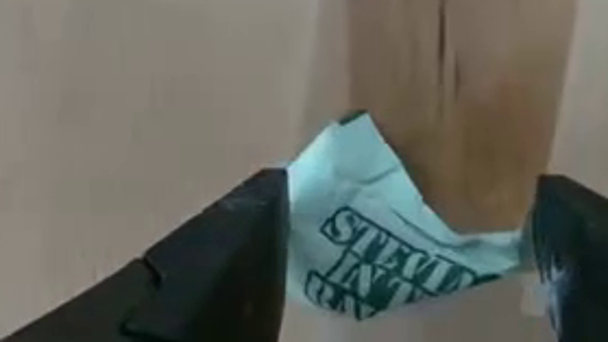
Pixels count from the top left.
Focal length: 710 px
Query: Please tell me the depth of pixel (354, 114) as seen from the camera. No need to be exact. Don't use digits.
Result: Thirteen centimetres
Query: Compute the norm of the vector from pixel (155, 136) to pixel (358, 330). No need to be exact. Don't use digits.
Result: Five centimetres
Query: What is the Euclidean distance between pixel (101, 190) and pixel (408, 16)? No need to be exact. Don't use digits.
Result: Seven centimetres
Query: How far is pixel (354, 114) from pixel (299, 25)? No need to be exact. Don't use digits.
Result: Two centimetres
